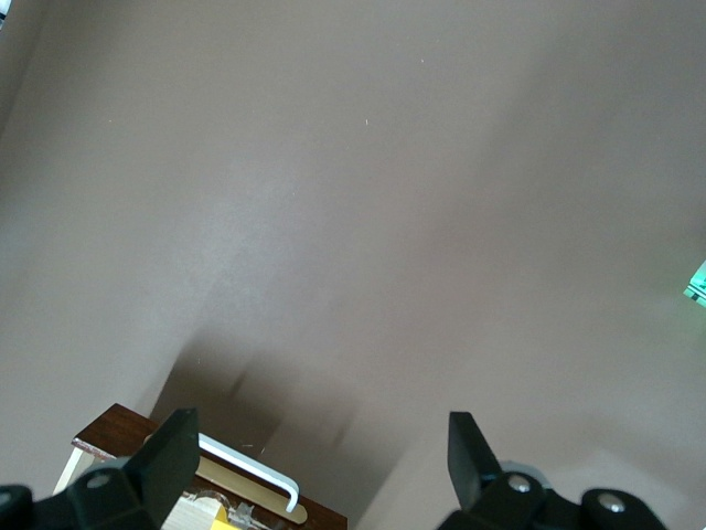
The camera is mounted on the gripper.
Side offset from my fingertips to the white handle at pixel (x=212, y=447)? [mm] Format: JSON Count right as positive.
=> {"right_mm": -153}
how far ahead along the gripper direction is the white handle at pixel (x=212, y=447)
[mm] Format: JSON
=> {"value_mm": 311}
